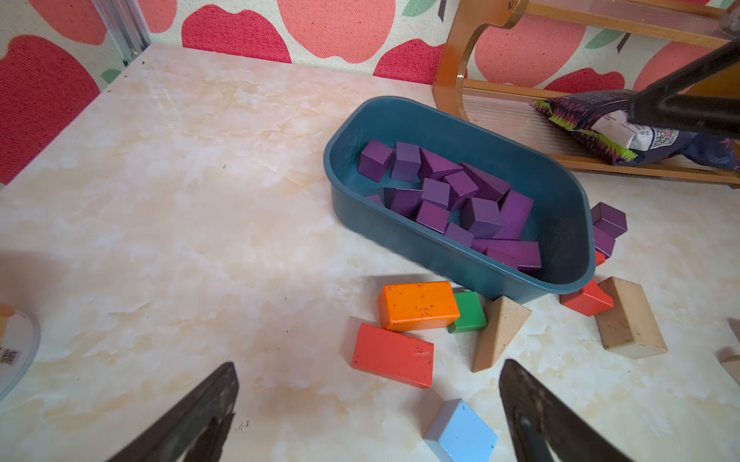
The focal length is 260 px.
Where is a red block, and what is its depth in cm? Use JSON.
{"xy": [397, 357], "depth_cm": 19.5}
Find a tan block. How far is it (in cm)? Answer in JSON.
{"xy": [628, 324], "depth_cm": 22.4}
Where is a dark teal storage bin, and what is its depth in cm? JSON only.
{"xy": [389, 119], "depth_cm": 30.6}
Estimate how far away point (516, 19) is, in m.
0.26
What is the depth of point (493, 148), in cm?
29.2
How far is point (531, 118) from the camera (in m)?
0.45
